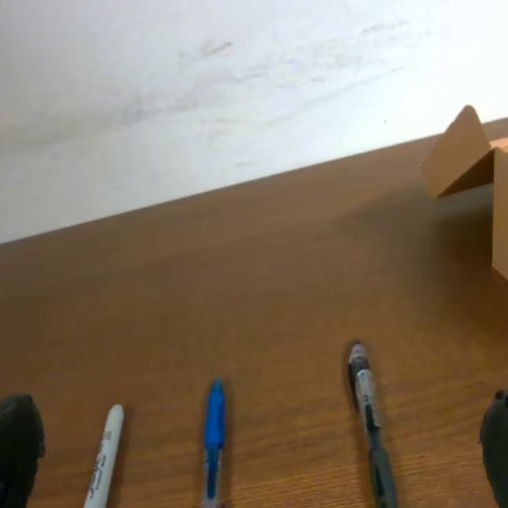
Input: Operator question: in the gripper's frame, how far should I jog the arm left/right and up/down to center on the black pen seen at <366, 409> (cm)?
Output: 5.8 cm to the right and 13.1 cm down.
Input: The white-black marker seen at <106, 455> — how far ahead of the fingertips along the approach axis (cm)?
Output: Around 13.2 cm.
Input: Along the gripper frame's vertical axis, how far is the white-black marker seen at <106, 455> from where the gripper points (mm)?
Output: 168 mm down.
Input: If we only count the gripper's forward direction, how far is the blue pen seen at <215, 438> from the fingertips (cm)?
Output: Around 12.9 cm.
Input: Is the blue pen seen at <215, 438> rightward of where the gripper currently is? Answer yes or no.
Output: No.
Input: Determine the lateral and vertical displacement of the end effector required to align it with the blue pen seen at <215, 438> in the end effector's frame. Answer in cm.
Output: 3.2 cm to the left and 14.9 cm down.
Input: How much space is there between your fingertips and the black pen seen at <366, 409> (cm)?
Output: Around 19.7 cm.
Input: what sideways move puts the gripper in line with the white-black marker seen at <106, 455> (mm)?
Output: 103 mm to the left.
